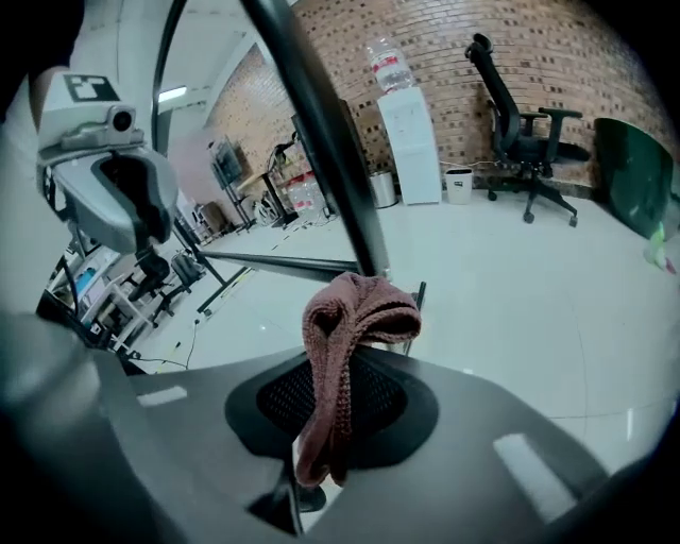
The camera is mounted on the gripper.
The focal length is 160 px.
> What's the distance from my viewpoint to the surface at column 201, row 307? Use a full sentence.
From where the picture was taken, the surface at column 201, row 307 is about 106.0 cm away.
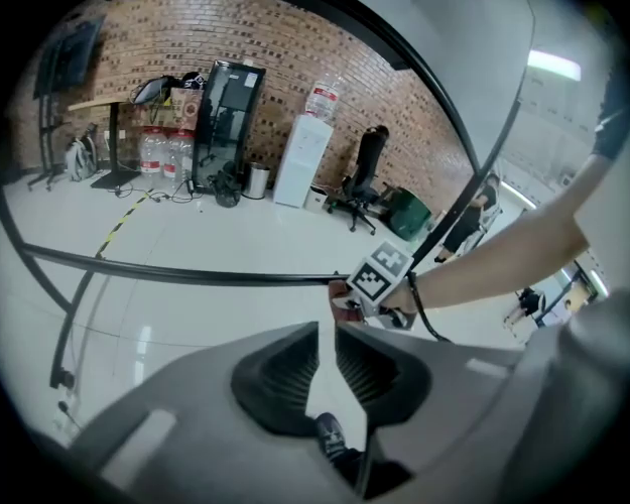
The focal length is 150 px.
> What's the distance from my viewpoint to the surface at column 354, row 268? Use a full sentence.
From where the picture was taken, the surface at column 354, row 268 is about 106.7 cm away.
